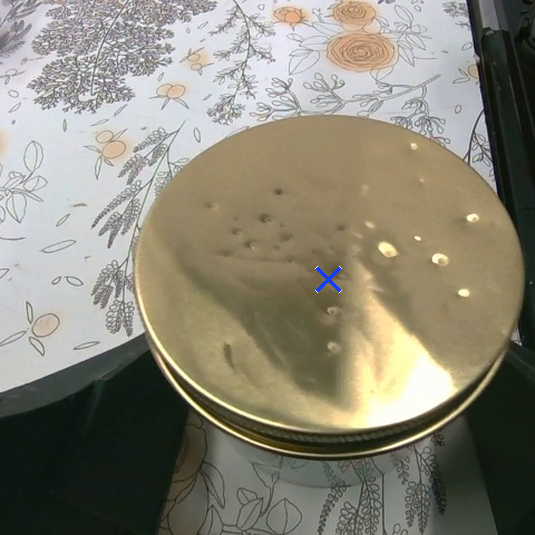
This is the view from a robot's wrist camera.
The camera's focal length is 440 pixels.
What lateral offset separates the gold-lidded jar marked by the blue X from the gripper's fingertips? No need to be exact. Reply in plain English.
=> The left/right displacement of the gold-lidded jar marked by the blue X relative to the tool tip is 1 mm to the right.
